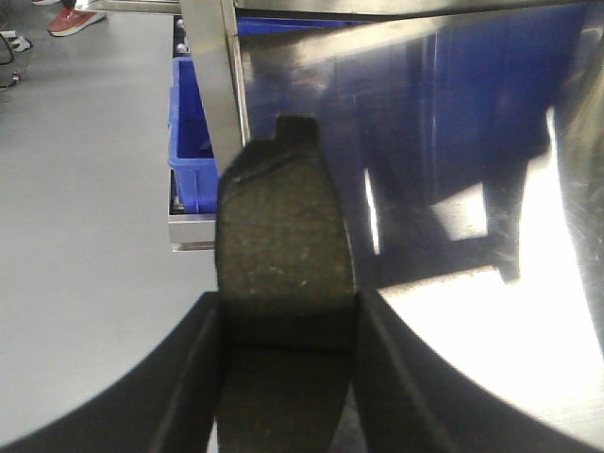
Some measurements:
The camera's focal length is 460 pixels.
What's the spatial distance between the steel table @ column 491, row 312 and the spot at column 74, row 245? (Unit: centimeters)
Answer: I'd say 128.6 cm.
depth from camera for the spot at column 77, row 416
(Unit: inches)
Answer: 2.7 in.
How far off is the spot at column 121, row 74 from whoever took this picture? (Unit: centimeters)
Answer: 185.5 cm or so.
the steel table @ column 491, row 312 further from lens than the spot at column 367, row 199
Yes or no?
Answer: no
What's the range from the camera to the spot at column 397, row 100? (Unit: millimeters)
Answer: About 507 mm.
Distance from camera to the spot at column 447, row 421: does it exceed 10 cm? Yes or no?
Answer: no
